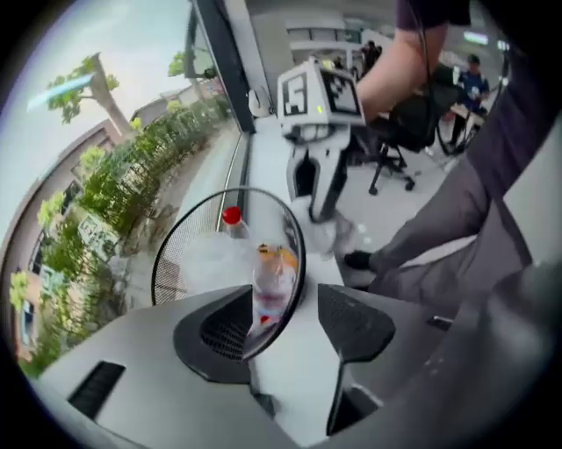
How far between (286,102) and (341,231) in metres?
0.175

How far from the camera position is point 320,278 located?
322 mm

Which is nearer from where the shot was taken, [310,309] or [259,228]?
[310,309]

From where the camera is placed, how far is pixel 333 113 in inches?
3.62

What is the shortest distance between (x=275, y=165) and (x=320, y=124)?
52.9cm

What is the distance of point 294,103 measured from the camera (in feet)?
0.375

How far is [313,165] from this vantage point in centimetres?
17.3

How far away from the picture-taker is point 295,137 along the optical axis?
0.473 feet

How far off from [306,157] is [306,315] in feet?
1.117

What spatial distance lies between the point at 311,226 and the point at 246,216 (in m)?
0.363

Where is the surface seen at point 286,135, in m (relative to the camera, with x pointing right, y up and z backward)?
(0.004, 0.106, -0.145)

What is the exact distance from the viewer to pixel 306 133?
13.3 cm

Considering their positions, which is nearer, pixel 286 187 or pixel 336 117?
pixel 336 117

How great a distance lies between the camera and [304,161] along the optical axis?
17.0 centimetres

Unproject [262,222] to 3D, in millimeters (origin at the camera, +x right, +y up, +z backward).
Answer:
(-74, -1, -454)

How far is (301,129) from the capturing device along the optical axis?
0.136 m

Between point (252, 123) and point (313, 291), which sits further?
point (252, 123)
